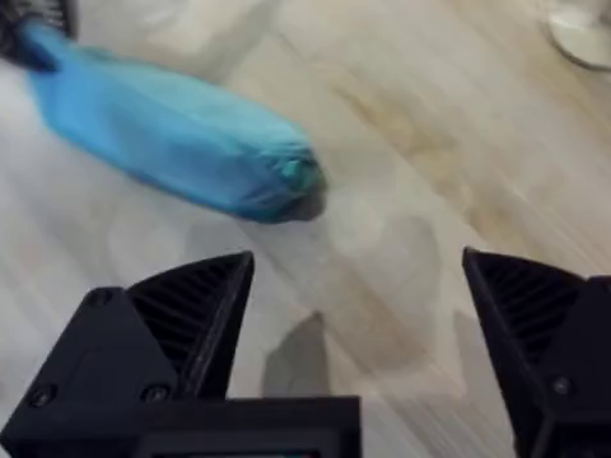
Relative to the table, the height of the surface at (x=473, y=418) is 0 inches.
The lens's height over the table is 14 inches.
